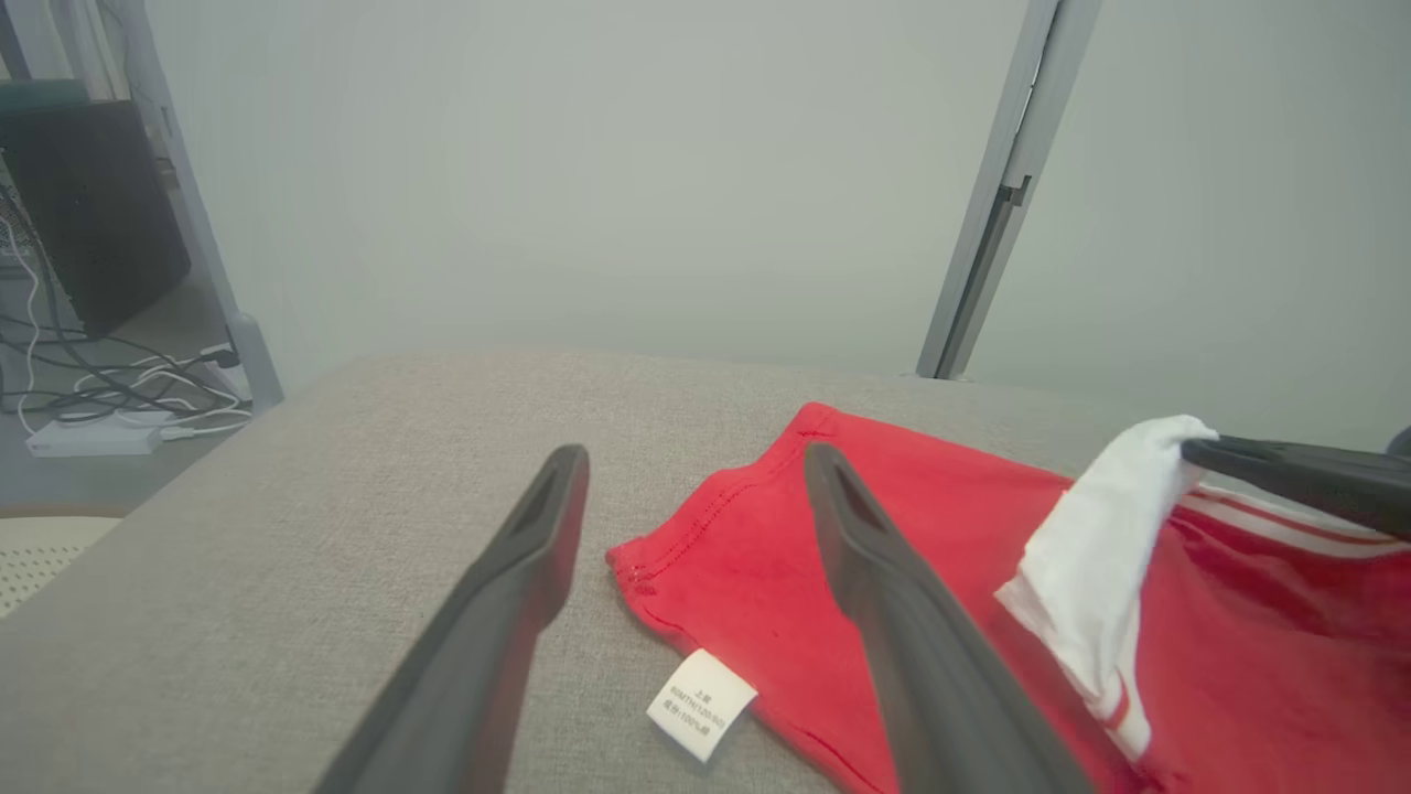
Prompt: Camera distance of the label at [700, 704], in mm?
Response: 179

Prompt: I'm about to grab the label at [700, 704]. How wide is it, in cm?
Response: 2.5

